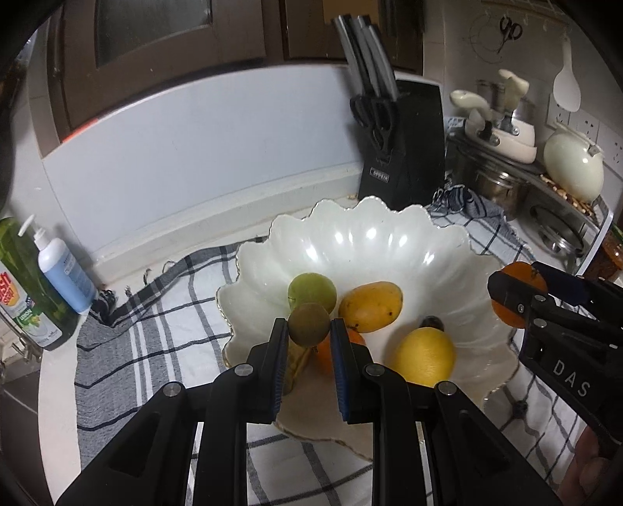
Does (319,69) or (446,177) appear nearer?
(319,69)

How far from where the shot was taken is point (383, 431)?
5.0 cm

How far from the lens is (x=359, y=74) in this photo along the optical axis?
258mm

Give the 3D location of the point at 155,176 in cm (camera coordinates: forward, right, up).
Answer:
(27.9, -22.2, 12.6)

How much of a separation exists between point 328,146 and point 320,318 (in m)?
0.353

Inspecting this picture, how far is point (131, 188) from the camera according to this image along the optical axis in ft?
0.876

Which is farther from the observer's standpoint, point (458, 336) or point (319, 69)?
point (319, 69)

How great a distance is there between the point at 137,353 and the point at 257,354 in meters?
0.241

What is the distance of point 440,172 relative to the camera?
369 mm

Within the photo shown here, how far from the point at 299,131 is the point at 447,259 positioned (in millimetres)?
290

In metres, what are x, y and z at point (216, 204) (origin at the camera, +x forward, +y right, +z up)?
(0.351, -0.145, 0.094)

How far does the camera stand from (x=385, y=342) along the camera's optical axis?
223 mm

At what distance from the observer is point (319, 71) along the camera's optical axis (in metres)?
0.280

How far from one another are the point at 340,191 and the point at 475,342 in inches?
13.45

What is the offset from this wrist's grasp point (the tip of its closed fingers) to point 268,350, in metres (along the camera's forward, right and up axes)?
(-0.039, -0.016, 0.000)

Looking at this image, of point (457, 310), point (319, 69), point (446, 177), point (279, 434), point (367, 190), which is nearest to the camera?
point (279, 434)

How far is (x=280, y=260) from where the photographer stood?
27.2cm

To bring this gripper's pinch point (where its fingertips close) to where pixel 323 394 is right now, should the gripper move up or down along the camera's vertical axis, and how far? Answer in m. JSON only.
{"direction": "down", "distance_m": 0.071}

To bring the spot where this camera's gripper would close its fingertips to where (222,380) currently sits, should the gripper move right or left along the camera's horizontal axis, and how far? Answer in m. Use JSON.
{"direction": "left", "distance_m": 0.029}

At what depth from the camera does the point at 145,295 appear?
0.884 ft

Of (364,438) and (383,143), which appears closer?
(364,438)

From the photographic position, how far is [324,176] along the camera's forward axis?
406 millimetres

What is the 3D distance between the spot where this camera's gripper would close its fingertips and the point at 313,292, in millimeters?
90

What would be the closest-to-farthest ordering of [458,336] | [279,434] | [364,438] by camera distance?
[364,438]
[279,434]
[458,336]

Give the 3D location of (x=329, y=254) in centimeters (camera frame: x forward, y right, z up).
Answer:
(29.6, 2.6, 1.2)

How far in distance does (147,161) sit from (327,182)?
0.987 feet

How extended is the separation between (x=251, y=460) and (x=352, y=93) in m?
0.506
